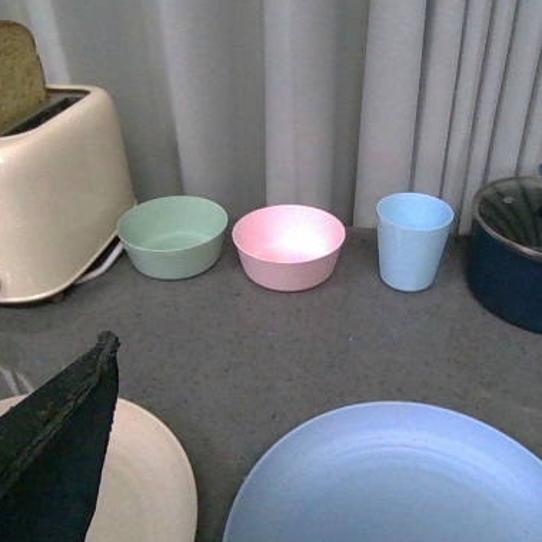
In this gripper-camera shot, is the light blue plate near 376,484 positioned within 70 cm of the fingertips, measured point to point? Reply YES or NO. YES
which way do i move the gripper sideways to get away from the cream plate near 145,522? right
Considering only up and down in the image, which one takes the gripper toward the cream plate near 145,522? down
